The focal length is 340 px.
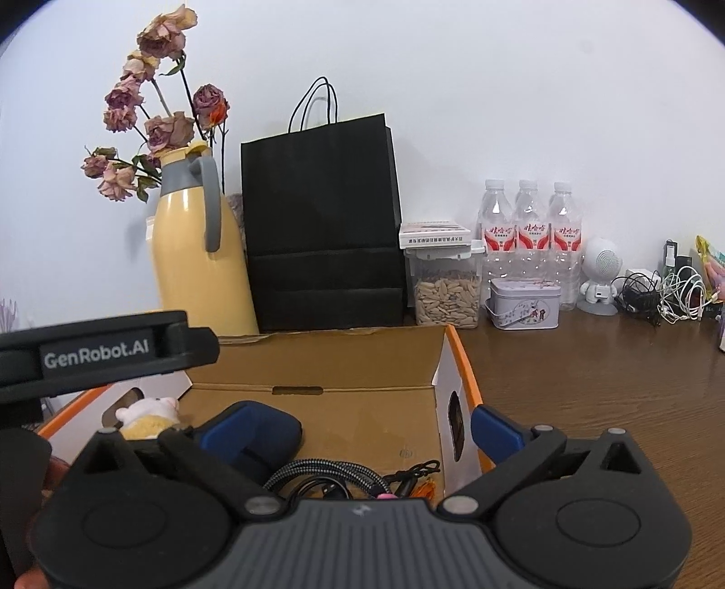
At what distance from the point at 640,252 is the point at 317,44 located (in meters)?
0.750

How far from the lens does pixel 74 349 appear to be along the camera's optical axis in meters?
0.071

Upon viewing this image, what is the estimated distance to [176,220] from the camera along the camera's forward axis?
38.6 centimetres

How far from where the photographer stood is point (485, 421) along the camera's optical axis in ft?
0.383

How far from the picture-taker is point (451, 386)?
265 millimetres

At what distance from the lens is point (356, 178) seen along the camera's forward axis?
0.460 meters

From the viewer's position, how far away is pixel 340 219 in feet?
1.604

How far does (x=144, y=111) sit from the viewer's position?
55.7 cm

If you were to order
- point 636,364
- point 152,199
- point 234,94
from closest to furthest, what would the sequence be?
1. point 636,364
2. point 234,94
3. point 152,199

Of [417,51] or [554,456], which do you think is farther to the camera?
[417,51]

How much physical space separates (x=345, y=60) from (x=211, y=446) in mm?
655

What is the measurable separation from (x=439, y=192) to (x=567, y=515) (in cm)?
57.8

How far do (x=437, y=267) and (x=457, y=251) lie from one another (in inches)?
1.60

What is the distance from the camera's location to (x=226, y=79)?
0.520m

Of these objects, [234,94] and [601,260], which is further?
[234,94]

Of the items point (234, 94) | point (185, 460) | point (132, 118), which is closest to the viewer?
point (185, 460)

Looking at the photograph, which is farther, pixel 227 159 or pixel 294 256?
pixel 227 159

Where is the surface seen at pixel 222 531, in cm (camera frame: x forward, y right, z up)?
(4.6, -2.4, -3.5)

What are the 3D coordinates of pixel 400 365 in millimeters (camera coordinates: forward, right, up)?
(338, 38, -39)

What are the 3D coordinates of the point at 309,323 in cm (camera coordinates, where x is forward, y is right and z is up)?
(55.3, -8.8, 0.6)

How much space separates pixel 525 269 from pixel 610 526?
53.9cm

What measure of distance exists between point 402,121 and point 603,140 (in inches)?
15.22

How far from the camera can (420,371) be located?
1.111ft
